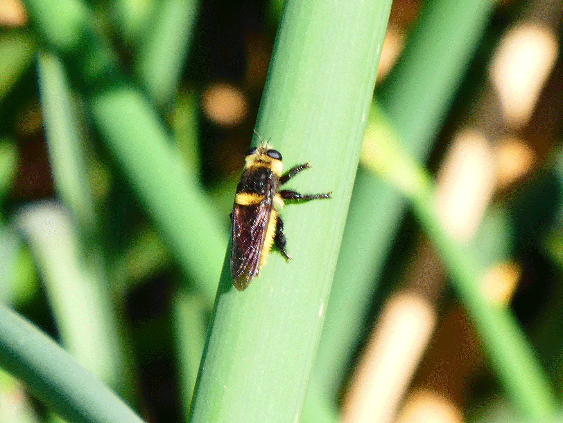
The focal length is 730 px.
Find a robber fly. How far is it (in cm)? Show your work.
Position in the image: (261, 212)
Edges: (242, 289), (276, 150)
Size in pixels = √((276 - 242)² + (289 - 150)²) = 143 px
Real size ≈ 1.8 cm
Depth = focal length · real size / size in pixels = 730 · 1.8 / 143 = 9.2 cm
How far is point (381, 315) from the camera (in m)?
0.130
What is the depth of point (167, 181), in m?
0.082
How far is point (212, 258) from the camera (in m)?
0.081
